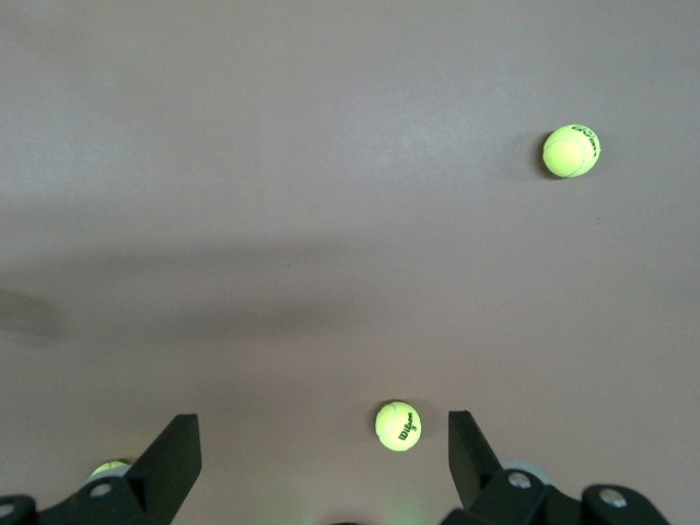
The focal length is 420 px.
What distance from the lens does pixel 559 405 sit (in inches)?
26.00

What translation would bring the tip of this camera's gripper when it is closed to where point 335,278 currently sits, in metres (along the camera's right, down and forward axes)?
(-0.015, -0.039, 0.463)

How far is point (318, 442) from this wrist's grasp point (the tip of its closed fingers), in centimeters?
57.0

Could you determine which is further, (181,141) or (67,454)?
(67,454)

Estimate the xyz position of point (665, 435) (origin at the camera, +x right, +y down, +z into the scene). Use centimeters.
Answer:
(49.7, 27.3, 66.7)

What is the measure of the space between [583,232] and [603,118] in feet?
0.515

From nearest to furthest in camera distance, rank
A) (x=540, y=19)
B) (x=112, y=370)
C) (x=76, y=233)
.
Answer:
1. (x=540, y=19)
2. (x=76, y=233)
3. (x=112, y=370)

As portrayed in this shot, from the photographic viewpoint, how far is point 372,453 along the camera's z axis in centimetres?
68.5

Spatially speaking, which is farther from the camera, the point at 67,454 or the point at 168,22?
the point at 67,454

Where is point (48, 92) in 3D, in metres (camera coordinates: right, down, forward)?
(-0.421, -0.238, 0.581)

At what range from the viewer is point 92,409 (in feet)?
2.231

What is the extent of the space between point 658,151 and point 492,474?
25.28 inches

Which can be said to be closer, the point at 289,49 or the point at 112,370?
the point at 289,49

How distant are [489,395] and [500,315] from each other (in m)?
0.131

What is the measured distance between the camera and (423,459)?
68.6 cm

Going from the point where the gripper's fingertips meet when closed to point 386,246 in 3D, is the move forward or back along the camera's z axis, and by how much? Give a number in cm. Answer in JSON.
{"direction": "forward", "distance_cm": 45.2}

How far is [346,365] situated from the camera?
2.149 feet

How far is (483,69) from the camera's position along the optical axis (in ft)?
1.849

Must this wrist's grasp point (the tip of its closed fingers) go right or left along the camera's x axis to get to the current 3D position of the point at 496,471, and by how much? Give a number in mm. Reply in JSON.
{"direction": "right", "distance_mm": 50}

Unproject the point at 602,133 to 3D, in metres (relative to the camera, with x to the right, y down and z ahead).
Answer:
(0.343, -0.179, 0.577)

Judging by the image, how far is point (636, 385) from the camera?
0.651 metres

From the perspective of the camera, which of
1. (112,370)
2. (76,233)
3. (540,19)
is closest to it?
(540,19)

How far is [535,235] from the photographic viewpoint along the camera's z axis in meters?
0.608

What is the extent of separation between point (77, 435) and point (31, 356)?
0.151m

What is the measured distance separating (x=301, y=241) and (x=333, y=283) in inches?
3.08

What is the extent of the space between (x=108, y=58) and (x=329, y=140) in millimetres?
320

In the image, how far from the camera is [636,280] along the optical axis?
0.617 metres
